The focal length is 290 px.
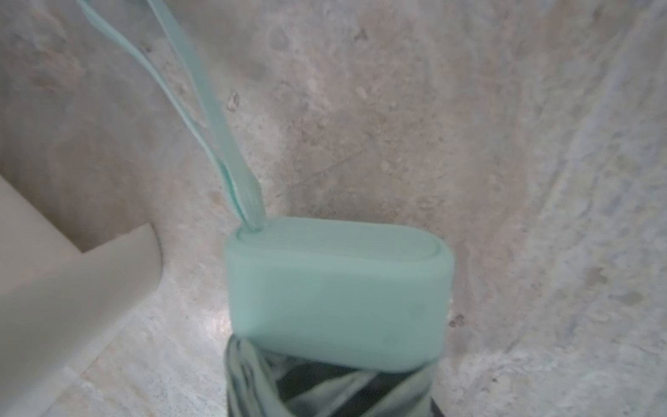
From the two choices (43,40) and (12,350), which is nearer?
(12,350)

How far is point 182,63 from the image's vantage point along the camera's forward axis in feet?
0.276

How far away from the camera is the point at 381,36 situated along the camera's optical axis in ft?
0.253

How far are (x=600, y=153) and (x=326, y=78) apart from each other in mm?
77

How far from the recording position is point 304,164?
0.289 feet

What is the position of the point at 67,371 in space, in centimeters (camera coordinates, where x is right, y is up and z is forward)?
(-11.7, -6.7, 12.3)

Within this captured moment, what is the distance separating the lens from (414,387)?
0.202 ft

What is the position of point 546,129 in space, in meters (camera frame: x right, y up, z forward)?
(0.058, 0.020, 0.079)

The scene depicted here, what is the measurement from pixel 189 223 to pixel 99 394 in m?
0.096

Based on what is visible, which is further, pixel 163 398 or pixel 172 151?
pixel 163 398

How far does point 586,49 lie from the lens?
7.3cm

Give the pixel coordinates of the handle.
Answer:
(337, 290)

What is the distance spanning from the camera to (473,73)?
3.03 inches

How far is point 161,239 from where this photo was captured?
100 mm

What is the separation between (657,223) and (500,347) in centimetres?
5.6

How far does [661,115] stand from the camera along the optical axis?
7.5cm

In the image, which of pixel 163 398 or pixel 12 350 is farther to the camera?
pixel 163 398
